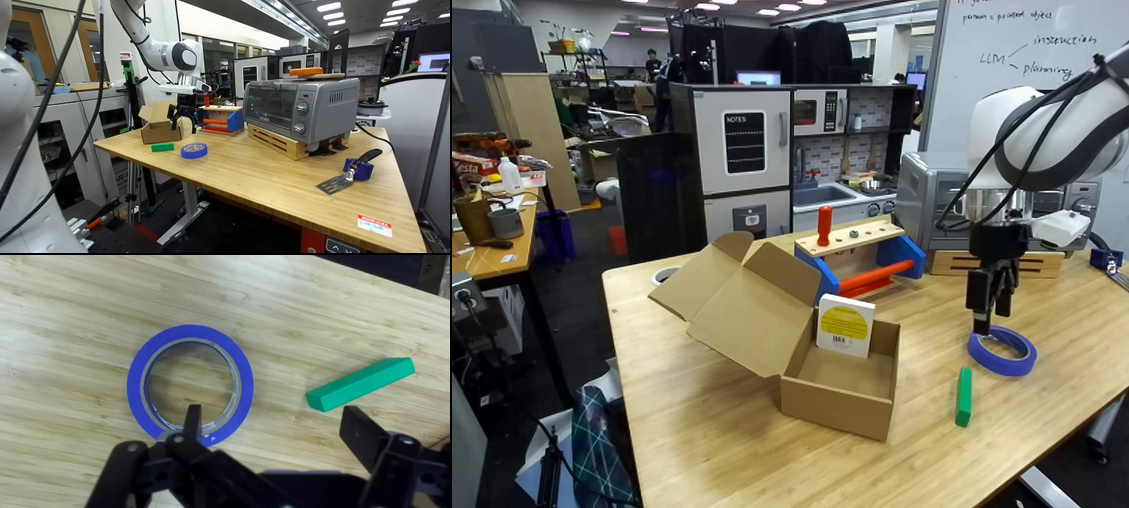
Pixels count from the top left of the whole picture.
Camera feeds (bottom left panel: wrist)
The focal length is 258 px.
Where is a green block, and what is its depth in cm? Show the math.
Pixel: (360, 384)
Opposite edges: (309, 405), (412, 360)
Apparent size = √((412 - 309)² + (405 - 360)²) = 112 px
Actual size ≈ 9.5 cm
Distance = focal length · actual size / apparent size = 258 · 9.5 / 112 = 21.9 cm
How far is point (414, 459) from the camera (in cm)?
9.6
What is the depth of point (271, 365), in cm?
23.9
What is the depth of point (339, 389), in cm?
22.1
